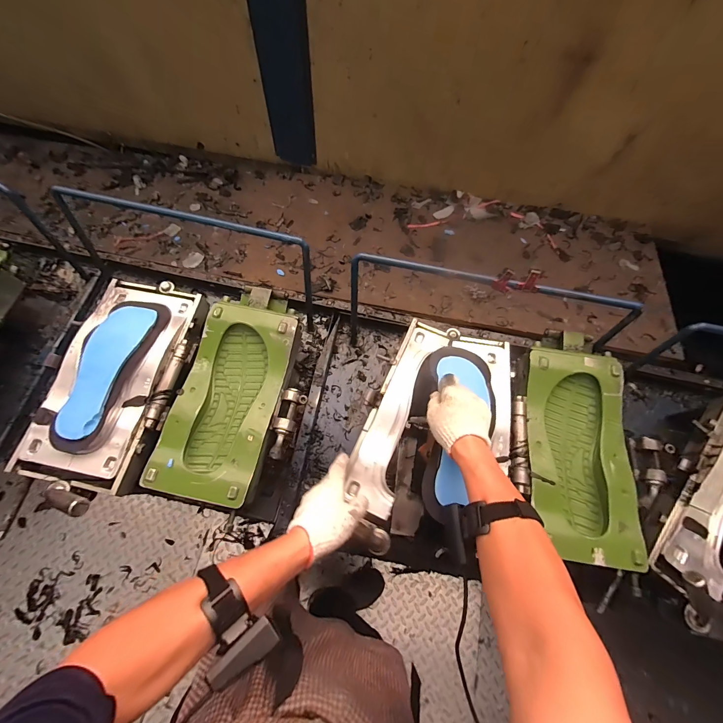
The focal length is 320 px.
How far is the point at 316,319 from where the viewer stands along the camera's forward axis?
834 millimetres

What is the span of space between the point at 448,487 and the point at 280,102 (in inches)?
44.73

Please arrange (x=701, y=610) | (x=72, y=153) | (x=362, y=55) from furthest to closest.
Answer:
(x=72, y=153), (x=362, y=55), (x=701, y=610)

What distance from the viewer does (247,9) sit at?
0.77m

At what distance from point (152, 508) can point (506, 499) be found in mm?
1549

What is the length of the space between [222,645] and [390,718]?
0.37 m

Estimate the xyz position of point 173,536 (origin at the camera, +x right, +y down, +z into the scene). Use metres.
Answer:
(-0.775, 0.723, 1.340)

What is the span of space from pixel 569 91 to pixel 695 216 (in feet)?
2.93

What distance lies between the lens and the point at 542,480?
0.55 metres

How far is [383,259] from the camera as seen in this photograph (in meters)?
0.59

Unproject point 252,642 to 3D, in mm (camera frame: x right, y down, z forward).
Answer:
(-112, 291, 336)

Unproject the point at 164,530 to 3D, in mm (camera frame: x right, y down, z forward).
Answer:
(-821, 706, 1355)

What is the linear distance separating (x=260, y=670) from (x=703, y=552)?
715 mm

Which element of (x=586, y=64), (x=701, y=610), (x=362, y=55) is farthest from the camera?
(x=362, y=55)

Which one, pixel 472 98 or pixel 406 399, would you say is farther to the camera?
pixel 472 98

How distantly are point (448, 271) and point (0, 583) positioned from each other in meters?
2.08

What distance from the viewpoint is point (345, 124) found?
0.96 meters

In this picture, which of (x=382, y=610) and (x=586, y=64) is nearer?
(x=586, y=64)

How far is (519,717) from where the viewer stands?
0.26 m

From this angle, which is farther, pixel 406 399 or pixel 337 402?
pixel 337 402

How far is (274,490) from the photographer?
68.8cm

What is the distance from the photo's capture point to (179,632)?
12.43 inches

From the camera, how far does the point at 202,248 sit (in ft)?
3.20
